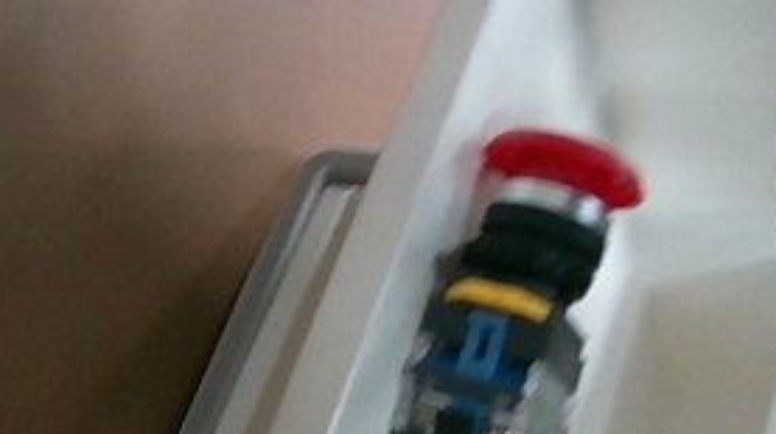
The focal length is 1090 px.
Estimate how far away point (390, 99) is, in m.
0.556
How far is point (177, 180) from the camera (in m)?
0.404
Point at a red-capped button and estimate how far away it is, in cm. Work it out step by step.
Position in the image: (542, 155)
Opposite edges: (490, 140), (643, 186)
Size in the image = √((643 − 490)² + (186 − 140)²) = 160 px
Physical size ≈ 4.5 cm
Depth = focal length × physical size ÷ size in the image = 1090 × 4.5 ÷ 160 = 30.7 cm
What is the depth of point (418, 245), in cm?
27.6
